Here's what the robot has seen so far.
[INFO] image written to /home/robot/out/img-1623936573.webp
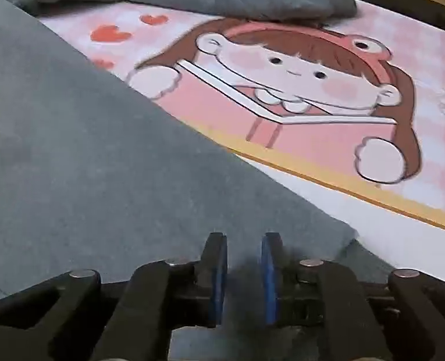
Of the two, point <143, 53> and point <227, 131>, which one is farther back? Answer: point <143, 53>
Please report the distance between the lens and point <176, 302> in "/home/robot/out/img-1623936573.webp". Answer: about 9.0cm
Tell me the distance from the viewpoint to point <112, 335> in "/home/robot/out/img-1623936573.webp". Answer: about 6.8cm
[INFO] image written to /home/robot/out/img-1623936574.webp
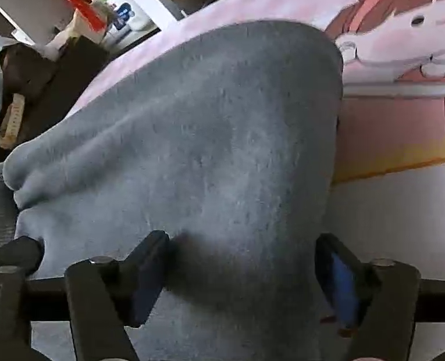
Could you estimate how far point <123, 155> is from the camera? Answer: about 16.8cm
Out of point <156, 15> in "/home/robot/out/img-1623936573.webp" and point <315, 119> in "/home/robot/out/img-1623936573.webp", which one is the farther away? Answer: point <156, 15> in "/home/robot/out/img-1623936573.webp"
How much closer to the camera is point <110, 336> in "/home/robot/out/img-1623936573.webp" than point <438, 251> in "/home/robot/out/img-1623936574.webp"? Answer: 7.8cm
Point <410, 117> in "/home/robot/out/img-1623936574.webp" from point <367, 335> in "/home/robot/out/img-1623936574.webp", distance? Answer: about 15.6cm
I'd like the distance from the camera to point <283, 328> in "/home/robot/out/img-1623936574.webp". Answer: about 11.9cm
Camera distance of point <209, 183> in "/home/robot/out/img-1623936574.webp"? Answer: about 14.2cm
